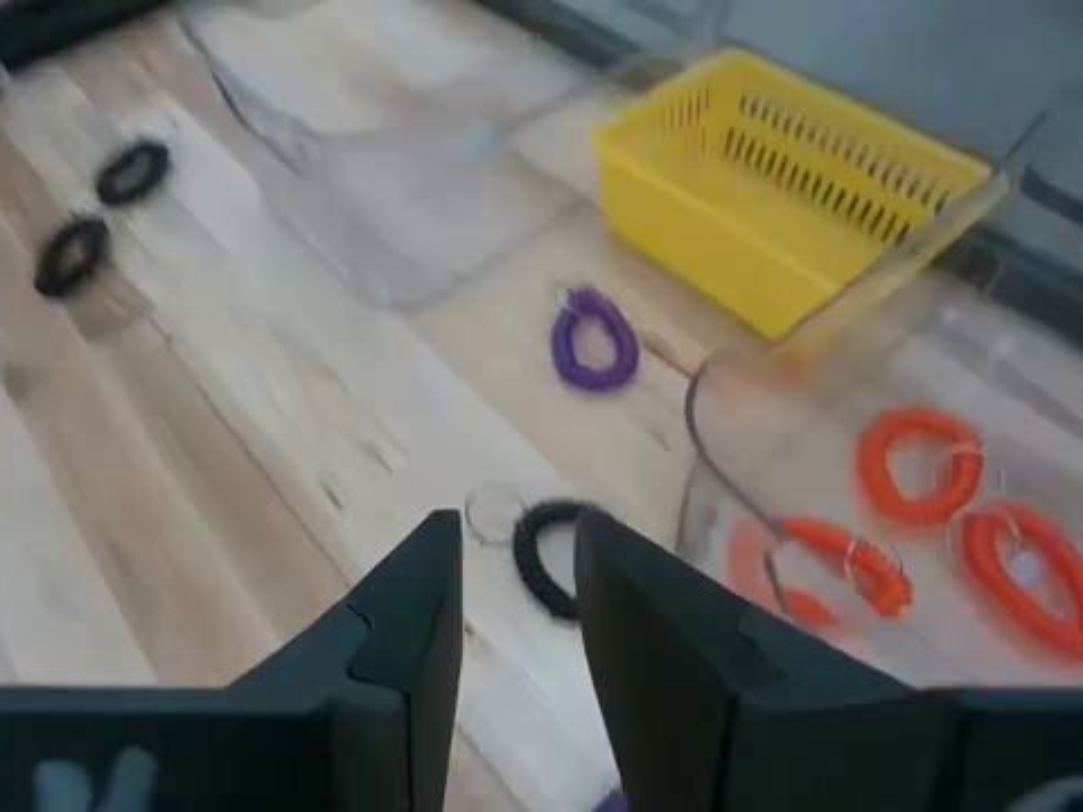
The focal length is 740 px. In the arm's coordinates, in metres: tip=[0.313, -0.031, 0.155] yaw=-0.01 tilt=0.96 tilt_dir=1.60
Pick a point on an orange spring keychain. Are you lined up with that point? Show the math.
Orange spring keychain: at (910, 420)
Going straight down, the gripper lands at: (508, 747)
Gap right in the image: about 0.174 m
Gap up in the image: about 0.123 m
Image right, in the arm's axes = (cos(yaw), sin(yaw)) = (cos(-0.01), sin(-0.01)) = (1.000, -0.010)
Image up, in the arm's axes = (-sin(yaw), cos(yaw)) = (0.010, 1.000)
Move = gap right * image right + gap up * image up = 0.174 * (1.000, -0.010) + 0.123 * (0.010, 1.000) = (0.175, 0.121) m
Goal = tip + move = (0.313, -0.031) + (0.175, 0.121) = (0.488, 0.090) m
Length of the move = sqrt(0.175^2 + 0.121^2) = 0.213 m
Lined up (within 0.02 m)? 0.213 >= 0.02, so no
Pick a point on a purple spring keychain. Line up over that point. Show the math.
Purple spring keychain: at (590, 305)
Going straight down, the gripper lands at: (508, 747)
Gap right in the image: about 0.048 m
Gap up in the image: about 0.199 m
Image right, in the arm's axes = (cos(yaw), sin(yaw)) = (cos(-0.01), sin(-0.01)) = (1.000, -0.010)
Image up, in the arm's axes = (-sin(yaw), cos(yaw)) = (0.010, 1.000)
Move = gap right * image right + gap up * image up = 0.048 * (1.000, -0.010) + 0.199 * (0.010, 1.000) = (0.050, 0.199) m
Goal = tip + move = (0.313, -0.031) + (0.050, 0.199) = (0.363, 0.168) m
Length of the move = sqrt(0.050^2 + 0.199^2) = 0.205 m
Lined up before the move (within 0.02 m)? 0.205 >= 0.02, so no
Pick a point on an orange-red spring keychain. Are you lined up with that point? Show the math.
Orange-red spring keychain: at (1075, 634)
Going straight down, the gripper lands at: (508, 747)
Gap right in the image: about 0.196 m
Gap up in the image: about 0.031 m
Image right, in the arm's axes = (cos(yaw), sin(yaw)) = (cos(-0.01), sin(-0.01)) = (1.000, -0.010)
Image up, in the arm's axes = (-sin(yaw), cos(yaw)) = (0.010, 1.000)
Move = gap right * image right + gap up * image up = 0.196 * (1.000, -0.010) + 0.031 * (0.010, 1.000) = (0.196, 0.029) m
Goal = tip + move = (0.313, -0.031) + (0.196, 0.029) = (0.509, -0.002) m
Length of the move = sqrt(0.196^2 + 0.029^2) = 0.198 m
Lined up (within 0.02 m)? 0.198 >= 0.02, so no
